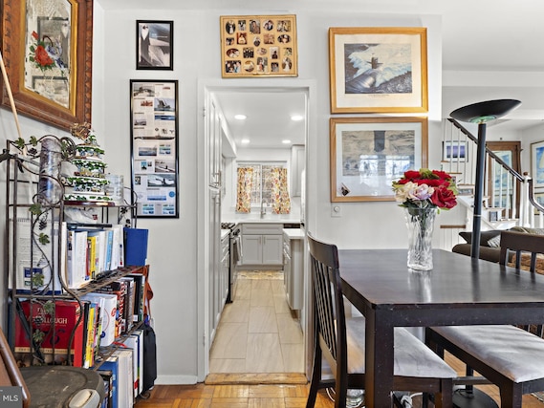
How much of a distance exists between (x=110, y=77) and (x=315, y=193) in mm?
1634

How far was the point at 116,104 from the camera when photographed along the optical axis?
212 centimetres

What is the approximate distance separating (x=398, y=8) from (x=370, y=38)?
26 centimetres

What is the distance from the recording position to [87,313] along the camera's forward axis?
131cm

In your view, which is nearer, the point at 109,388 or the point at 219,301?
the point at 109,388

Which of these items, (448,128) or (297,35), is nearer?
(297,35)

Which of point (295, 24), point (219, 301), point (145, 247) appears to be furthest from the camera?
point (219, 301)

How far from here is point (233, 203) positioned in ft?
19.8

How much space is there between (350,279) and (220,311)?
2.11 metres

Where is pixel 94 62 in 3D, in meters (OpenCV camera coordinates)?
(-1.18, -0.94, 2.01)

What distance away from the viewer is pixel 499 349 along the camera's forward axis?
130 cm

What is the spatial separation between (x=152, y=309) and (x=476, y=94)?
12.7 ft

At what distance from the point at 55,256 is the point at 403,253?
5.88 ft

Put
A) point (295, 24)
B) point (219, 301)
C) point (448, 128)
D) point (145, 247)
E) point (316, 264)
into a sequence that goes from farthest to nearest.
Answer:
point (448, 128) > point (219, 301) > point (295, 24) > point (145, 247) > point (316, 264)

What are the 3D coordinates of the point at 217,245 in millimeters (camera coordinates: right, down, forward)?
(-484, 364, 2732)

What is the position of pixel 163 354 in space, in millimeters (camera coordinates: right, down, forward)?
(-754, 1053, 2140)

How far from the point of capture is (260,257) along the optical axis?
5.48 metres

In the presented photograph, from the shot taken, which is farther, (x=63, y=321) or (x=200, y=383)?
(x=200, y=383)

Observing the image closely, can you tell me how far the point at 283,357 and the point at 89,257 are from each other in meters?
1.72

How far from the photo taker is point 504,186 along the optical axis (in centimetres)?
583

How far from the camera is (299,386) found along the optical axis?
2113 mm

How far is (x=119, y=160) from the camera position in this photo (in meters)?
2.14

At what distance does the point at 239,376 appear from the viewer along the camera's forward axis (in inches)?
86.4
